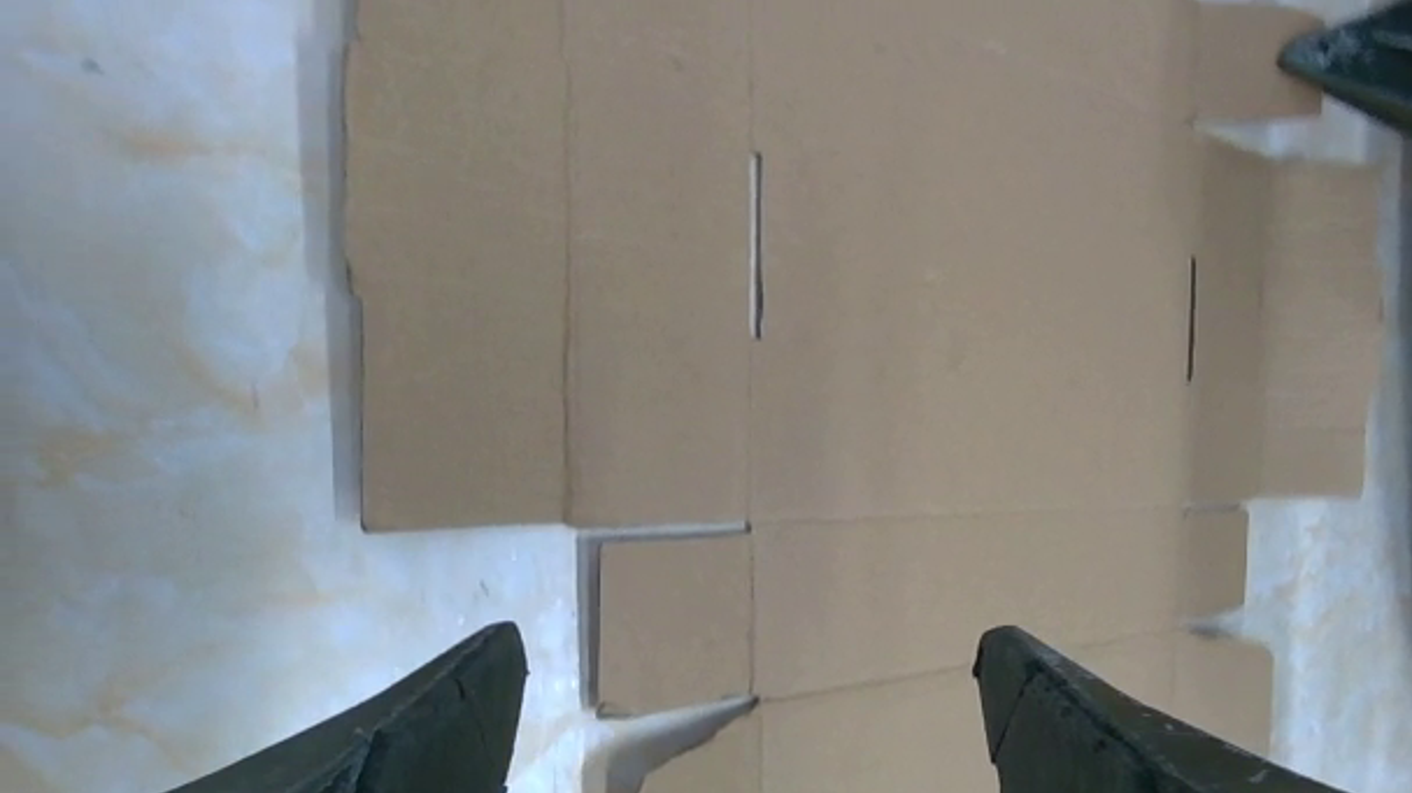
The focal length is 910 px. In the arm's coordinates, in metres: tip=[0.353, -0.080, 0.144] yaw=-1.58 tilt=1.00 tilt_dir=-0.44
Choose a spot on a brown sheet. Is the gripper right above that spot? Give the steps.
Brown sheet: pixel (978, 324)
Where the gripper would land: (521, 601)
Error right in the picture ≈ 0.183 m
Error up in the picture ≈ 0.101 m
Picture right, in the arm's axes = (cos(yaw), sin(yaw)) = (cos(-1.58), sin(-1.58)) = (-0.009, -1.000)
Picture up, in the arm's axes = (-sin(yaw), cos(yaw)) = (1.000, -0.009)
Move = error right × picture right + error up × picture up = 0.183 × (-0.009, -1.000) + 0.101 × (1.000, -0.009) = (0.099, -0.184) m
Target = tip + move = (0.353, -0.080) + (0.099, -0.184) = (0.452, -0.264) m
Length of the move = √(0.099² + (-0.184)²) = 0.209 m
Lined up (within 0.02 m)? 0.209 ≥ 0.02, so no
